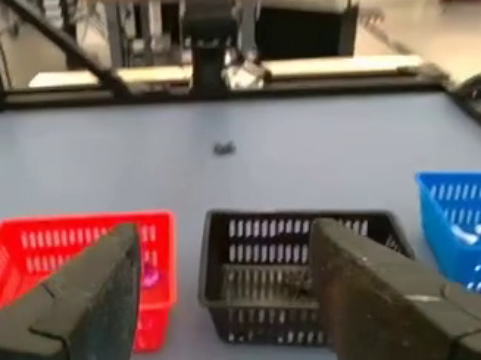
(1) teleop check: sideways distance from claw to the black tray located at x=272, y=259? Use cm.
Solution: Close to 7.3 cm to the right.
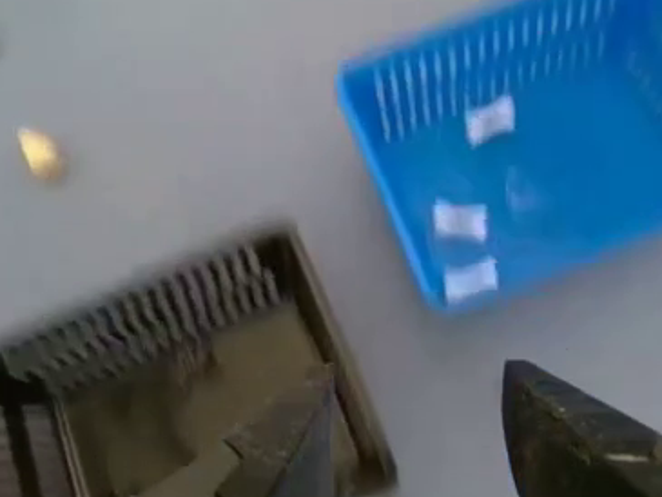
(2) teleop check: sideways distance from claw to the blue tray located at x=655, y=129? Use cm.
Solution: Close to 13.0 cm to the right.
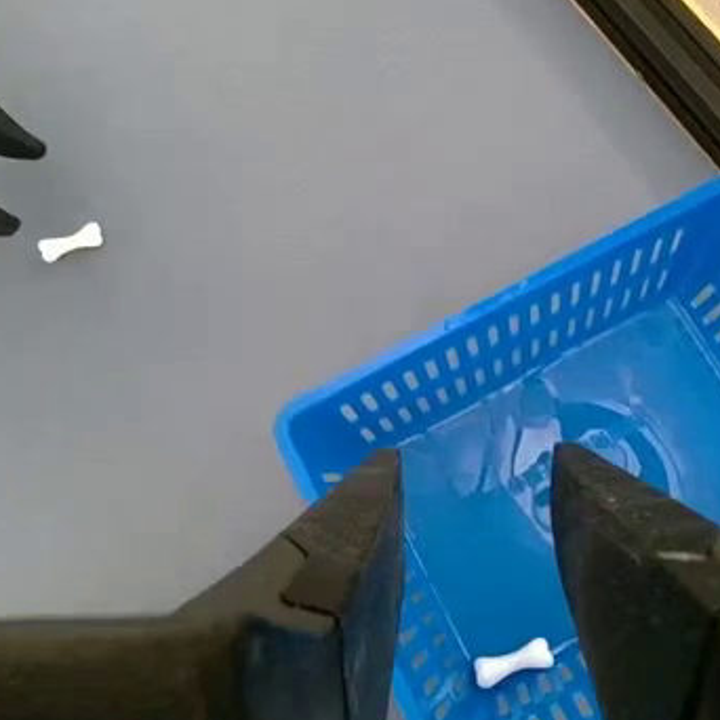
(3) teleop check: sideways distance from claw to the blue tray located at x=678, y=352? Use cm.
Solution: Close to 8.1 cm to the right.
